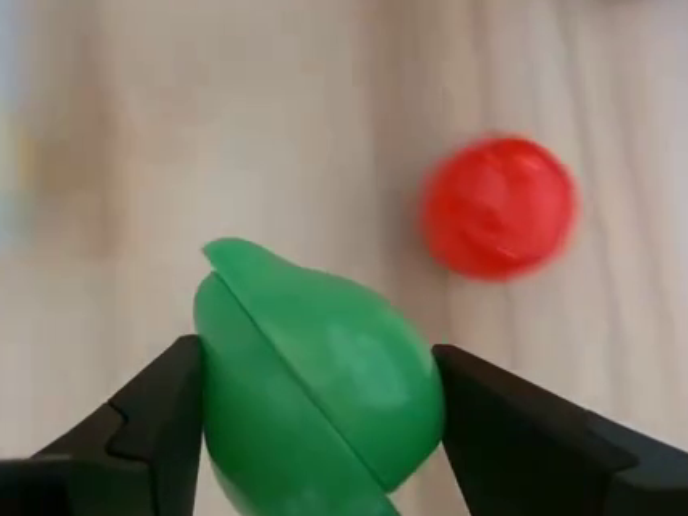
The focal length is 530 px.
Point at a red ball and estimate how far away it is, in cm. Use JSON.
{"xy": [497, 195], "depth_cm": 18.1}
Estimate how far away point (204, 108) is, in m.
0.227
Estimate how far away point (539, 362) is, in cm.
21.7
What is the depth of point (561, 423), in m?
0.073
